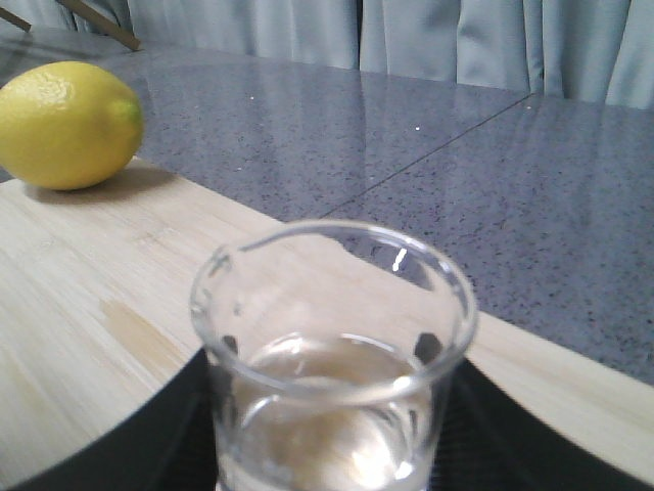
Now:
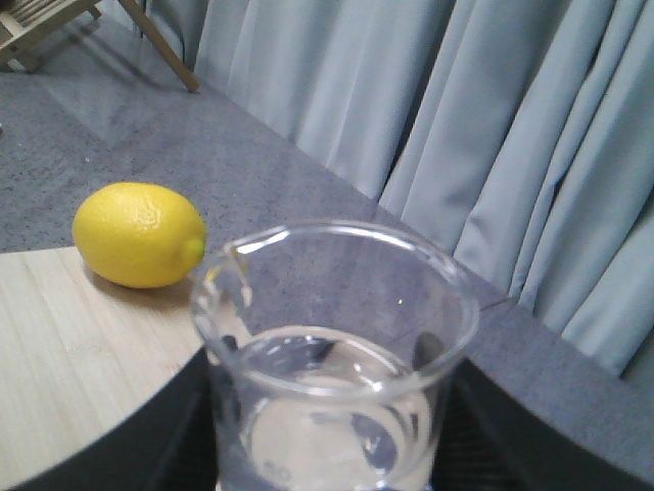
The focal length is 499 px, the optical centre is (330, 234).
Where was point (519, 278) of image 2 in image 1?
[536, 65]
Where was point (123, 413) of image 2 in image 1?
[86, 290]
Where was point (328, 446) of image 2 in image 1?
moved
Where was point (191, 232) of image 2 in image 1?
[111, 93]
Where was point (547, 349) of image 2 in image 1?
[592, 118]
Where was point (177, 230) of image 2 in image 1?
[89, 92]
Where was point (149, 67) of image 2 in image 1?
[87, 47]
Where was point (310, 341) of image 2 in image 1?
moved
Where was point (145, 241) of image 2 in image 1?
[55, 113]
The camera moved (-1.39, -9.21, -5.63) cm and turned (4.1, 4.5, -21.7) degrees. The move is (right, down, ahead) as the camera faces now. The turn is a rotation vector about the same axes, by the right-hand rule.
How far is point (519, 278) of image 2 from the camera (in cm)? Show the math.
In image 1: (536, 65)
Lens distortion: small
With the camera's turn undone = (536, 65) rotated by (-4.1, -4.5, 21.7) degrees = (528, 184)
Parallax in y = 184 - 278 = -94 px
Pixels from centre = 184 - 234 = -50 px
Depth = (focal length * move down - pixels from centre * move ahead) / parallax = (499 * (-9.21) - (-50) * (-5.63)) / (-94) = (-4595.79 - 281.5) / (-94) = -4877.29 / (-94) = 51.9 cm
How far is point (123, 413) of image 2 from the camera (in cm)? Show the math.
In image 1: (86, 290)
Lens distortion: small
With the camera's turn undone = (86, 290) rotated by (-4.1, -4.5, 21.7) degrees = (25, 222)
Parallax in y = 222 - 413 = -191 px
Pixels from centre = 222 - 234 = -12 px
Depth = (focal length * move down - pixels from centre * move ahead) / parallax = (499 * (-9.21) - (-12) * (-5.63)) / (-191) = (-4595.79 - 67.56) / (-191) = -4663.35 / (-191) = 24.4 cm
